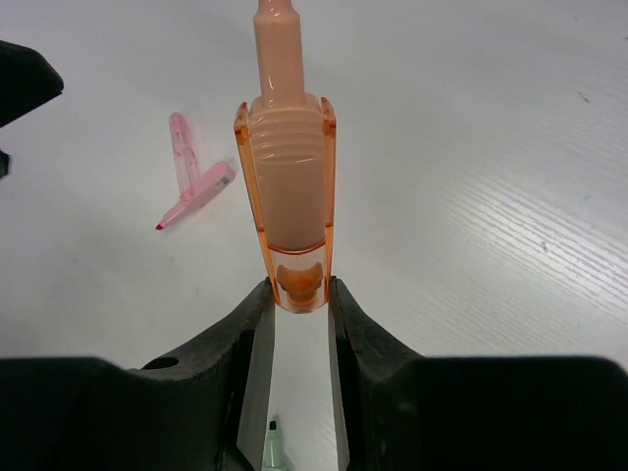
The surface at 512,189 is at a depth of 26.5 centimetres.
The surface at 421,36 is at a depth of 29.4 centimetres.
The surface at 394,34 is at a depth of 29.9 centimetres.
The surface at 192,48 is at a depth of 34.7 centimetres.
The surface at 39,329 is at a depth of 36.1 centimetres.
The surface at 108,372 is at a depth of 3.7 centimetres.
